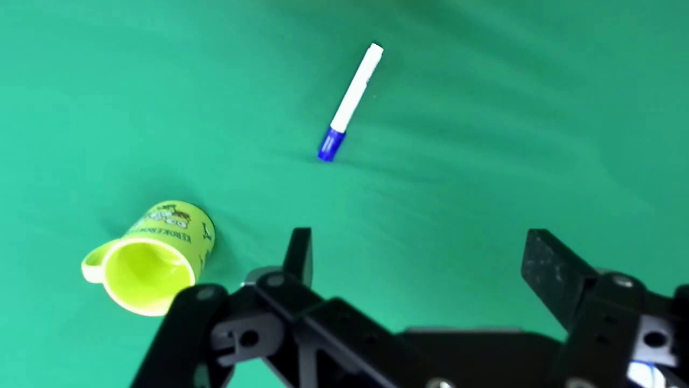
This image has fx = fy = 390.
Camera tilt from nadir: 22°
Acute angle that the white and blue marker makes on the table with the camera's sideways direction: 65°
